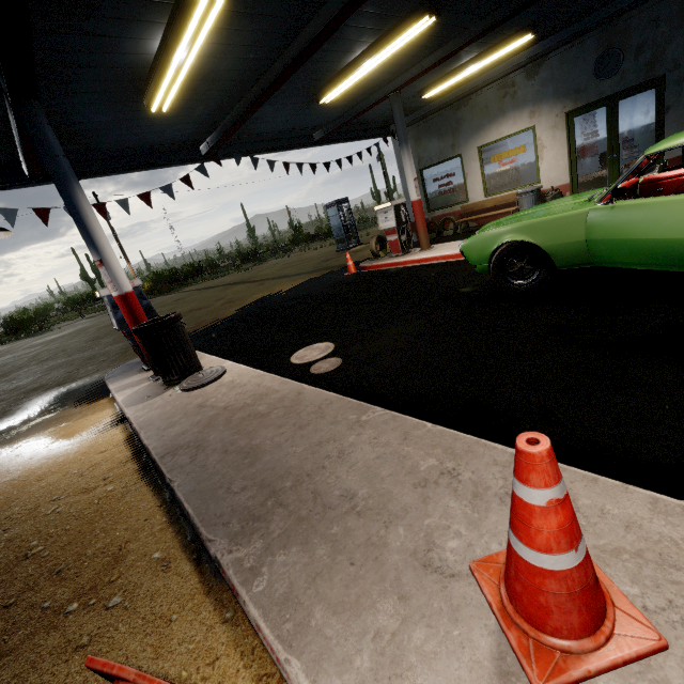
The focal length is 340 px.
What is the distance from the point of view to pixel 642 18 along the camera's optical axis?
24.5 ft

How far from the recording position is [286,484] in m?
2.20

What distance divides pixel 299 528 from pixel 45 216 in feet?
27.4

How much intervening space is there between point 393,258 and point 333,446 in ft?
27.7

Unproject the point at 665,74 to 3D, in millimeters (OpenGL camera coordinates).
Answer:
(7156, 5926, -7570)

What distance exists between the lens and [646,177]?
4668mm

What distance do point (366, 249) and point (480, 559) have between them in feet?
54.0

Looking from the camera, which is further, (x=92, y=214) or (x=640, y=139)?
(x=640, y=139)

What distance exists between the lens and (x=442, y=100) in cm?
1096

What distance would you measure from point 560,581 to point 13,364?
16.7 m

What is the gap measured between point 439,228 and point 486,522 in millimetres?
12453

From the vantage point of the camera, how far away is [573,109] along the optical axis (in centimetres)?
892

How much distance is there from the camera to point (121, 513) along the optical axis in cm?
276

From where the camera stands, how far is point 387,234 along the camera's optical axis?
9992 millimetres

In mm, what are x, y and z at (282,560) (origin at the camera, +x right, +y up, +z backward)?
(-292, -1077, -1686)

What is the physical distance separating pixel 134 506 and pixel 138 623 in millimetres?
1215

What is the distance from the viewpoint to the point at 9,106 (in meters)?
4.43

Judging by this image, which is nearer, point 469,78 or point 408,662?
point 408,662

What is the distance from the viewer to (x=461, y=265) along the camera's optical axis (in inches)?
298

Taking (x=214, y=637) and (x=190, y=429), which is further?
(x=190, y=429)

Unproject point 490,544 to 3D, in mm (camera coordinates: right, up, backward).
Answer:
(633, -866, -1463)

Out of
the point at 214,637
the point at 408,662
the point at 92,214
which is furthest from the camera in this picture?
the point at 92,214

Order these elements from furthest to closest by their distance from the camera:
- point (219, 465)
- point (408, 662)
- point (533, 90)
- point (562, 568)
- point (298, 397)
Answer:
point (533, 90) > point (298, 397) > point (219, 465) > point (408, 662) > point (562, 568)
